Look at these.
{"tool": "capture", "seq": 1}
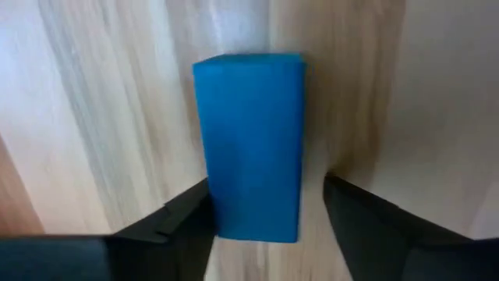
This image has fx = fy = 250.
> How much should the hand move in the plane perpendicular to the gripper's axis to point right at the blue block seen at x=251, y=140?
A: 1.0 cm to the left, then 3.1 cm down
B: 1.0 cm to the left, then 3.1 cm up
B: 1.0 cm to the left, then 3.1 cm up
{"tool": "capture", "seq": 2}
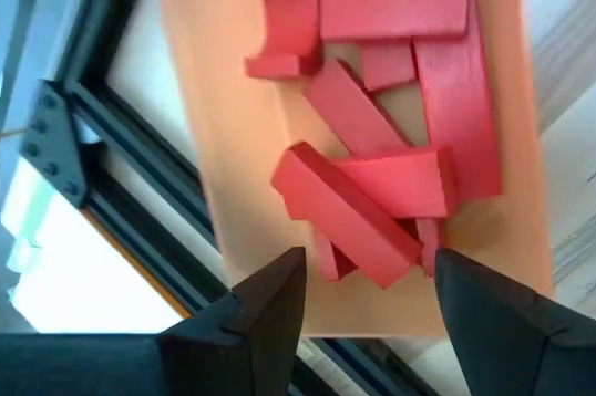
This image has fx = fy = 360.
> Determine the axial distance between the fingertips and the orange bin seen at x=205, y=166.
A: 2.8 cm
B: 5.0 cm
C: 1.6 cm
B: 5.0 cm
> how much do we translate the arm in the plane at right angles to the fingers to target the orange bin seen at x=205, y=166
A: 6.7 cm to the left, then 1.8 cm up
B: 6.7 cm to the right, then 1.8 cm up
A: 6.7 cm to the left, then 1.8 cm up
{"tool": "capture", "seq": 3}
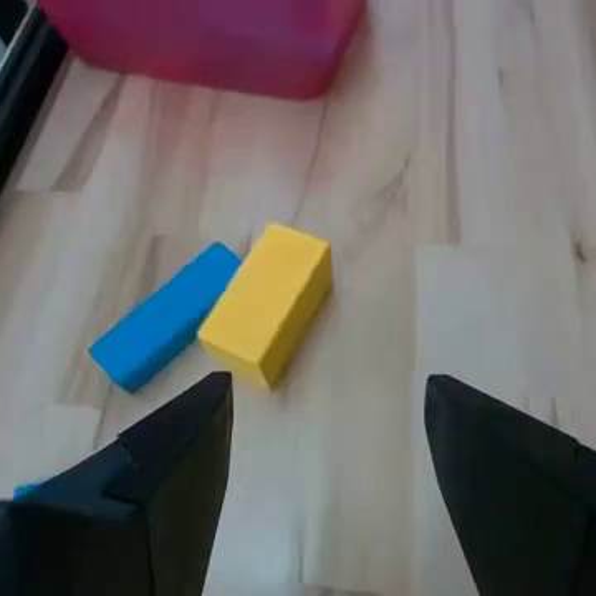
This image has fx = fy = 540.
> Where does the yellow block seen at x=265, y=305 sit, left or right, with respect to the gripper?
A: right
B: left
B: left
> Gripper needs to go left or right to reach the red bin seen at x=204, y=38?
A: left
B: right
A: left
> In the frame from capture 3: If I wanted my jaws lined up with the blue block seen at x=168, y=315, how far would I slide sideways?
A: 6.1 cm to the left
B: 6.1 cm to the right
A: 6.1 cm to the left
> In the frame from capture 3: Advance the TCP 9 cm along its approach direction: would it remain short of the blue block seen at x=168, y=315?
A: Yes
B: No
A: Yes
